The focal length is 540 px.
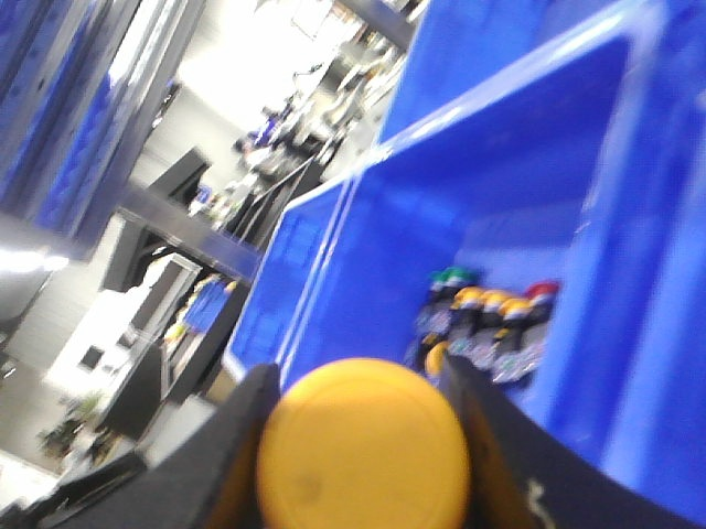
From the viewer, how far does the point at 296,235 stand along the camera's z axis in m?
1.091

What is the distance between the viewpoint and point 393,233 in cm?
66.4

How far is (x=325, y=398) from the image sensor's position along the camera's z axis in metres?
0.101

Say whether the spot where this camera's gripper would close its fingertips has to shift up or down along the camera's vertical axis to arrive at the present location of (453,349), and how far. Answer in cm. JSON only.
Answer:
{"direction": "down", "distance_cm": 7.0}

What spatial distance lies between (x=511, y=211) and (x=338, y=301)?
8.77 inches

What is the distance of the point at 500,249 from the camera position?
2.000ft

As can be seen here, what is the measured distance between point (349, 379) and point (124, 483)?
0.272 metres

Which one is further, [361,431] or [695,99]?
[695,99]

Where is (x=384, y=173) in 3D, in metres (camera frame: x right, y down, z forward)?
(0.042, -0.093, 0.644)

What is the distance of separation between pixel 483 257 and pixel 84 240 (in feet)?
2.371

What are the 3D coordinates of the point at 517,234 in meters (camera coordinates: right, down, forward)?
(0.183, -0.019, 0.591)

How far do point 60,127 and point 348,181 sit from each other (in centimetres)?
35.2

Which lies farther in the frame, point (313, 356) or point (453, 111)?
point (313, 356)

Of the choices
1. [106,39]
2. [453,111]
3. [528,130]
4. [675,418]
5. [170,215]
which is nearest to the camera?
[675,418]

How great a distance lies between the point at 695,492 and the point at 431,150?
390mm

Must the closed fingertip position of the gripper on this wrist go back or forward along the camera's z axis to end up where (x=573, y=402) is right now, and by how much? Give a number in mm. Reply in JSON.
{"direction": "forward", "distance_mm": 120}

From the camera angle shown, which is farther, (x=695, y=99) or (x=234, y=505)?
(x=695, y=99)

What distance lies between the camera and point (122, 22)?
2.255 feet

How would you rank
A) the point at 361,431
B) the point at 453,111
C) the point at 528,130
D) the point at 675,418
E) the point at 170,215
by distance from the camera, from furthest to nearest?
the point at 170,215
the point at 453,111
the point at 528,130
the point at 675,418
the point at 361,431

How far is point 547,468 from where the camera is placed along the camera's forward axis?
0.073 m

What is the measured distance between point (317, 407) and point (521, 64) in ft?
1.194

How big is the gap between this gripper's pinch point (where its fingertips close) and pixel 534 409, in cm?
15.4

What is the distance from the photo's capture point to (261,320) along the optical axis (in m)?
1.071

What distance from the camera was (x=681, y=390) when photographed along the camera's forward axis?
19.1 cm

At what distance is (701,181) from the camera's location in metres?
0.219

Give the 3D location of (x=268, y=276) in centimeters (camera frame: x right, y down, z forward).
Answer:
(-16.1, 4.8, 107.8)

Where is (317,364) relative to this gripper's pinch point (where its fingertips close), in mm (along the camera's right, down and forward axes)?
(-40, 98, 509)
